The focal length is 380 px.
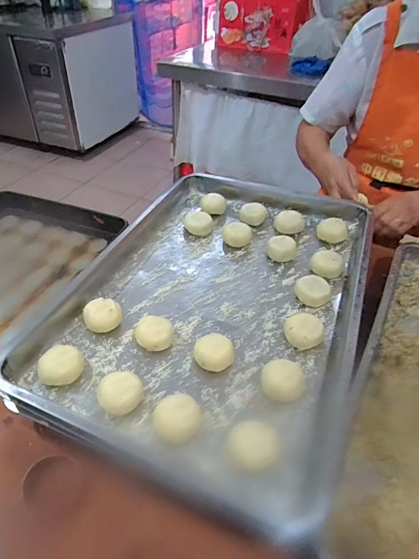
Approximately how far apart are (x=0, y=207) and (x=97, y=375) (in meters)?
0.692

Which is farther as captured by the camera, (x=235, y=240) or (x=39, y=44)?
(x=39, y=44)

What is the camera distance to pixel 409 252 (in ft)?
2.514

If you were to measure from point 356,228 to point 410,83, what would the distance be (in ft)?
1.102

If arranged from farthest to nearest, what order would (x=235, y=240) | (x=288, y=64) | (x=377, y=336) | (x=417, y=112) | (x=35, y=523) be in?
(x=288, y=64) > (x=417, y=112) > (x=235, y=240) > (x=377, y=336) > (x=35, y=523)

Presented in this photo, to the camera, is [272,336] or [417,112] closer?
[272,336]

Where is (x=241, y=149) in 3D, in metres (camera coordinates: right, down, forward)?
(0.177, -0.729, 2.157)

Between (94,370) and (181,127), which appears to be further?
(181,127)

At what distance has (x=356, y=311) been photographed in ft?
1.761

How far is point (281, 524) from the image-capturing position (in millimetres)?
392

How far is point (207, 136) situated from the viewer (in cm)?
222.9

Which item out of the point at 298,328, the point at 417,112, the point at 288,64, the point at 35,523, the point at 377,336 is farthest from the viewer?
the point at 288,64

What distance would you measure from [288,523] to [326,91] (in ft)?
3.020

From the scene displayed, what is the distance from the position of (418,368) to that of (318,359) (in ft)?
0.480

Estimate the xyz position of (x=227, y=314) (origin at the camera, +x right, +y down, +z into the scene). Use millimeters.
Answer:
(27, 54, 577)

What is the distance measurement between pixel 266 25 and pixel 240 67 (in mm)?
339

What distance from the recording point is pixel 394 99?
84.6 cm

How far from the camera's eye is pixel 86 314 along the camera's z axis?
531mm

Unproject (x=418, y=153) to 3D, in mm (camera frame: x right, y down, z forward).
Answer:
(466, -281, 881)

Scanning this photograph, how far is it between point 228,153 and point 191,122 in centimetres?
27.7

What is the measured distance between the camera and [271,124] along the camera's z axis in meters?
1.946

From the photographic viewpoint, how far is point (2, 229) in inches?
37.54

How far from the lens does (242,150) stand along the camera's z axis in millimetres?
2159
